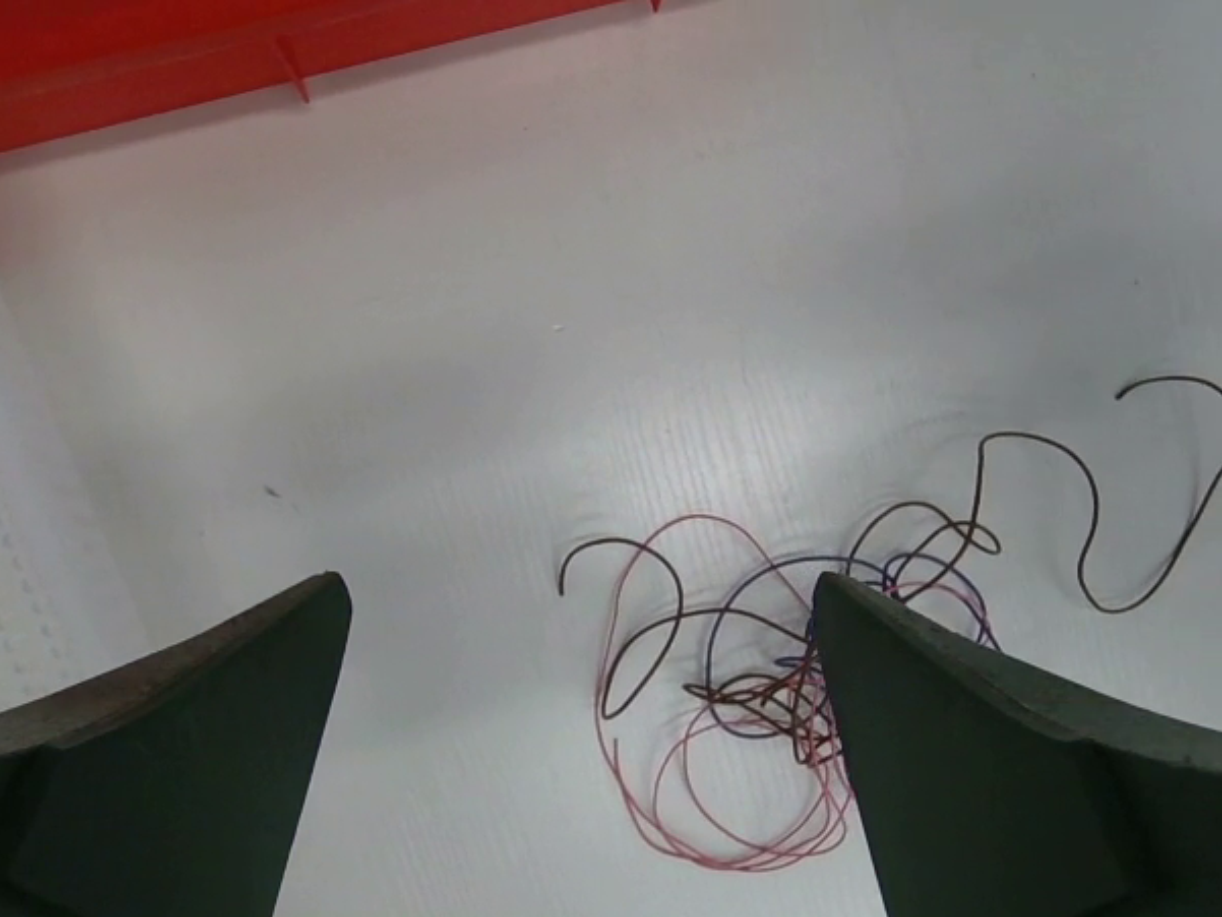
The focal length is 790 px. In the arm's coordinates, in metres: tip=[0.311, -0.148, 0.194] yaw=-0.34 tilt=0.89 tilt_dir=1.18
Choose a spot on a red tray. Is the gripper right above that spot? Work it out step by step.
Red tray: at (27, 72)
Going straight down, the gripper lands at: (528, 549)
Error right in the image ≈ -0.157 m
Error up in the image ≈ 0.155 m
Image right, in the arm's axes = (cos(yaw), sin(yaw)) = (cos(-0.34), sin(-0.34)) = (0.943, -0.333)
Image up, in the arm's axes = (-sin(yaw), cos(yaw)) = (0.333, 0.943)
Move = error right * image right + error up * image up = -0.157 * (0.943, -0.333) + 0.155 * (0.333, 0.943) = (-0.096, 0.198) m
Target = tip + move = (0.311, -0.148) + (-0.096, 0.198) = (0.215, 0.050) m
Length of the move = sqrt((-0.096)^2 + 0.198^2) = 0.220 m
Lined up (within 0.02 m)? 0.220 >= 0.02, so no
